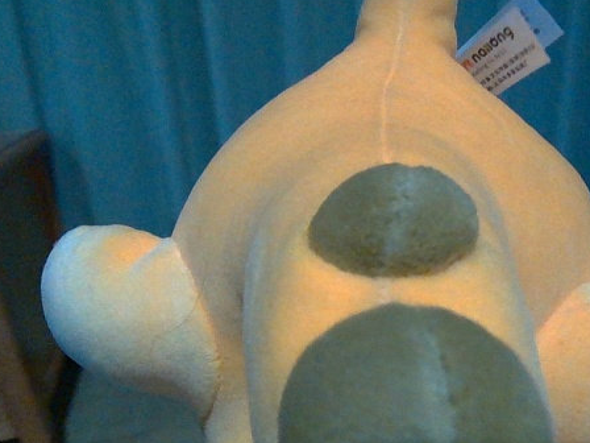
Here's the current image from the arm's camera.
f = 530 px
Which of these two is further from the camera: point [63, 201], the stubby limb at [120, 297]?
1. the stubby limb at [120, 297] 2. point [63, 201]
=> 2.
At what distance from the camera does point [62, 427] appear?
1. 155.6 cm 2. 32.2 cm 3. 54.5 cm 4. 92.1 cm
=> 4.
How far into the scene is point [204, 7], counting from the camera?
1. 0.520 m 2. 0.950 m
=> 2.
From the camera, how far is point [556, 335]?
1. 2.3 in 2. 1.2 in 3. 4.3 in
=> 3.
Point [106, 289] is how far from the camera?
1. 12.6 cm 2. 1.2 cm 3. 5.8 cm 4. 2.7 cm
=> 1.
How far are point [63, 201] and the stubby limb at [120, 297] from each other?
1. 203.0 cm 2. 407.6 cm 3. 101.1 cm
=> 3.
